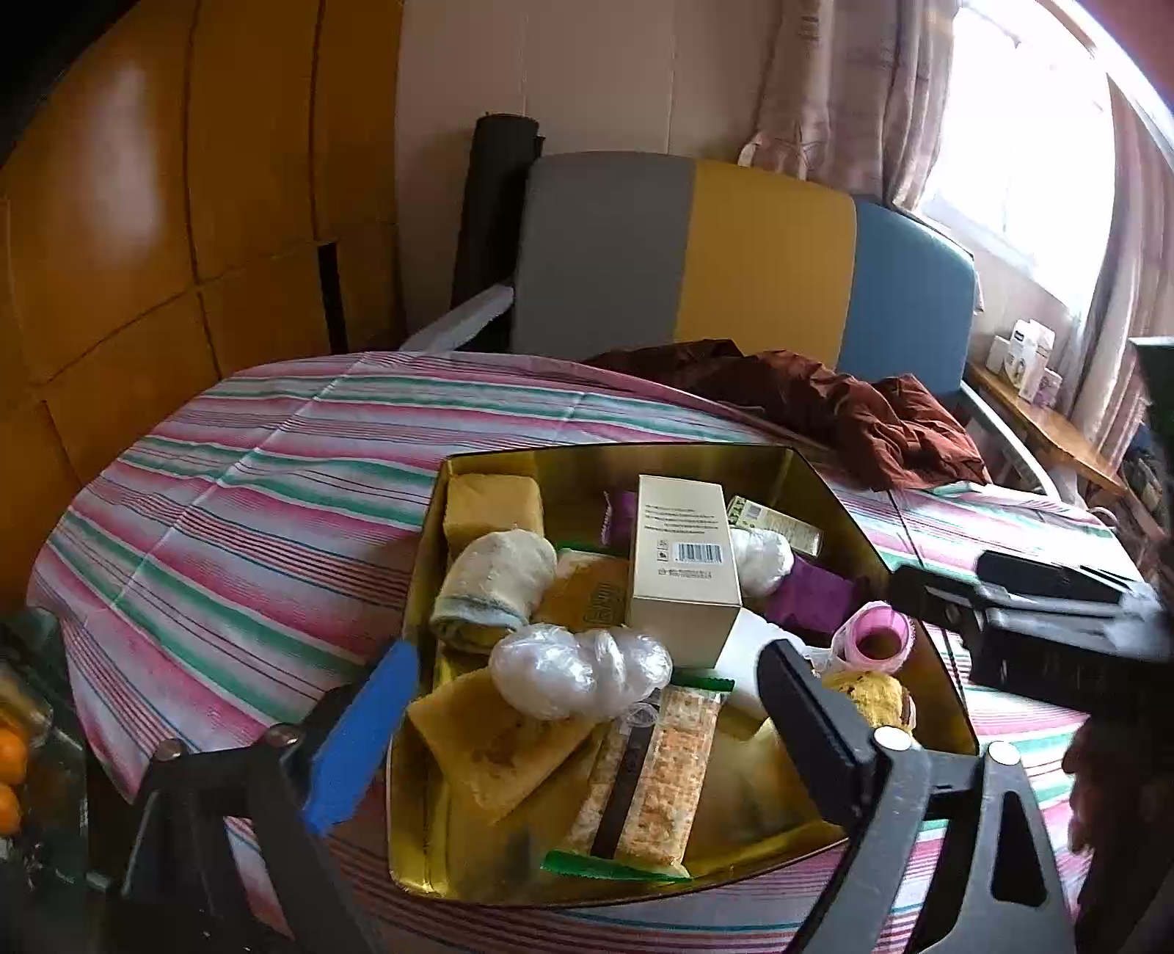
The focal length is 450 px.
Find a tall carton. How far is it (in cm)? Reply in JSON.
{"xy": [683, 573], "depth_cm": 20.5}
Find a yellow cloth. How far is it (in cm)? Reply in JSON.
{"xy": [500, 734], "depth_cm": 17.8}
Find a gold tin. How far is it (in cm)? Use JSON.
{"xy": [661, 459], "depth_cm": 34.0}
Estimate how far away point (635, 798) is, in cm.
16.5
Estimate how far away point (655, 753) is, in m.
0.181
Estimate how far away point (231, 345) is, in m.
0.678
